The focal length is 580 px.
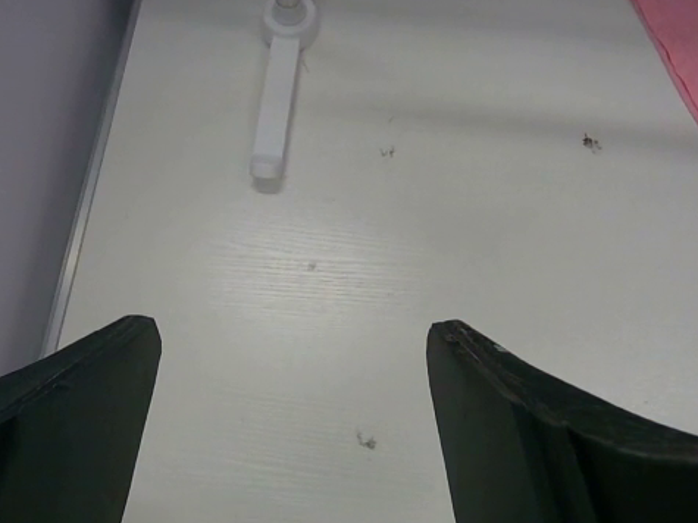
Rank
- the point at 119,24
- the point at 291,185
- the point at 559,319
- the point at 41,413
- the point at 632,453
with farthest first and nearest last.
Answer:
the point at 119,24, the point at 291,185, the point at 559,319, the point at 41,413, the point at 632,453

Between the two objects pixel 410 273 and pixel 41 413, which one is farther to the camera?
pixel 410 273

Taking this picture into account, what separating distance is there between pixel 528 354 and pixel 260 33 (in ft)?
1.39

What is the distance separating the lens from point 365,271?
527 mm

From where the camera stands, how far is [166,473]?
0.47 m

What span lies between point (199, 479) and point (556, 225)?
38.8 cm

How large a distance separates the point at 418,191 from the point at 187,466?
0.32 m

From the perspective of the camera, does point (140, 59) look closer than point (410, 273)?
No

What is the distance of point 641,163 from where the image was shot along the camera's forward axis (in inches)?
22.20

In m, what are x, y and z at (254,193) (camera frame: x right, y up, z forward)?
(-0.091, 0.066, 0.551)

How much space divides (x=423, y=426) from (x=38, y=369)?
0.42 metres

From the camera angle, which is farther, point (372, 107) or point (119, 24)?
point (119, 24)

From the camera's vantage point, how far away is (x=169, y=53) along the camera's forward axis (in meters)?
0.60

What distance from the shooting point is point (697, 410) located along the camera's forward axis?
49.0 cm

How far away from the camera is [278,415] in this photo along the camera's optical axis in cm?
48.5

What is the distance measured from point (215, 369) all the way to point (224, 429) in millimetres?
52

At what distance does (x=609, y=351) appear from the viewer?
1.656 feet

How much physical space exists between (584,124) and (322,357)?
34.4 centimetres

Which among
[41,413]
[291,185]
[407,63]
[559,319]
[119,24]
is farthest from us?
[119,24]

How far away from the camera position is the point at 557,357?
50.3cm

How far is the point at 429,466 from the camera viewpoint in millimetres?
474

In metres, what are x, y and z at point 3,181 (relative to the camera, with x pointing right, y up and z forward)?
(-0.288, 0.067, 0.458)

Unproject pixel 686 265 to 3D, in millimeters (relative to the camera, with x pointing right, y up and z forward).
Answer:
(302, -3, 531)
